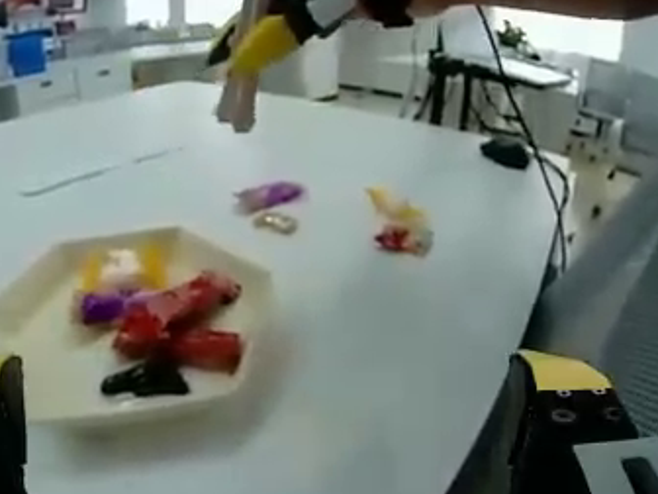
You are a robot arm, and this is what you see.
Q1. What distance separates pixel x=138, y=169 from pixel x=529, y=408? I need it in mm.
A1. 595

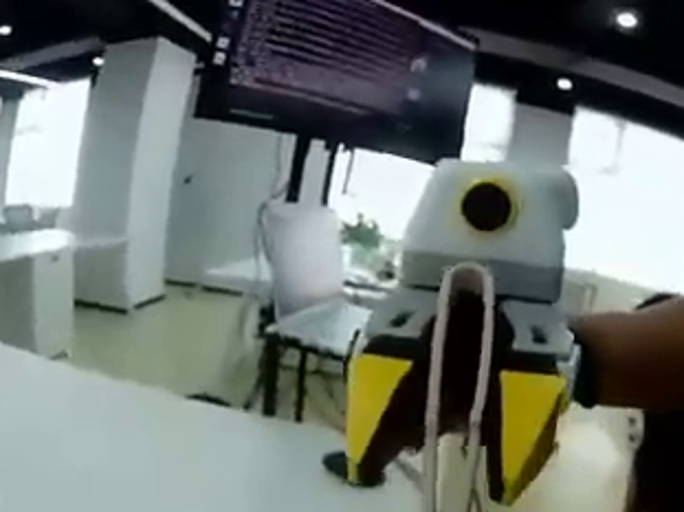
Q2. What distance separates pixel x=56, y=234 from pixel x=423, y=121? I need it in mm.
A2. 3646

